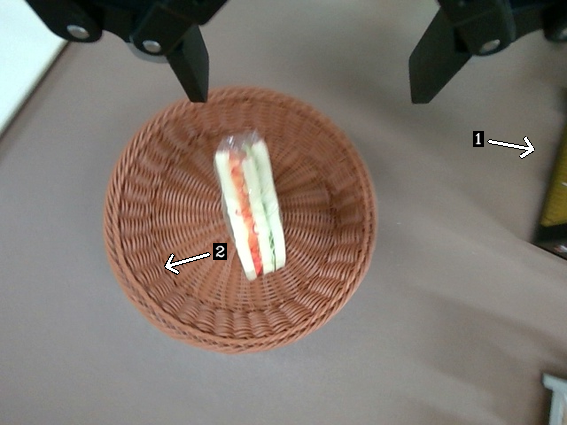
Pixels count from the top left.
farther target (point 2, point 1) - point 1
